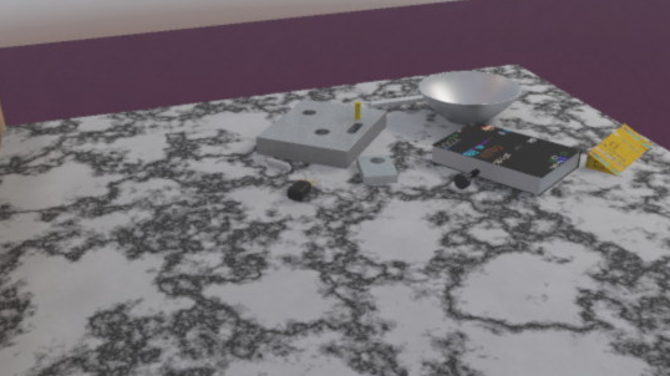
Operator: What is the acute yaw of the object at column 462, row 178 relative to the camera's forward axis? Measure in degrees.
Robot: 40
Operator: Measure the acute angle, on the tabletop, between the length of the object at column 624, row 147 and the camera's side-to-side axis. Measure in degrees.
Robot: 51
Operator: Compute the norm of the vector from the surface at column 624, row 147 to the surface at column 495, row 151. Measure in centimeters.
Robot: 21.4
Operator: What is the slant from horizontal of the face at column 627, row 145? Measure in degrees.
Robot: 26
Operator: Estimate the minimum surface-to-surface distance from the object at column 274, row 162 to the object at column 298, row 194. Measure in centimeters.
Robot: 5.1
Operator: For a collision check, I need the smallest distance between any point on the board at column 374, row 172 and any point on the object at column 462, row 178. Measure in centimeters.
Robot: 8.0
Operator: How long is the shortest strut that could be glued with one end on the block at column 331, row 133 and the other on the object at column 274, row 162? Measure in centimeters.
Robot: 2.4
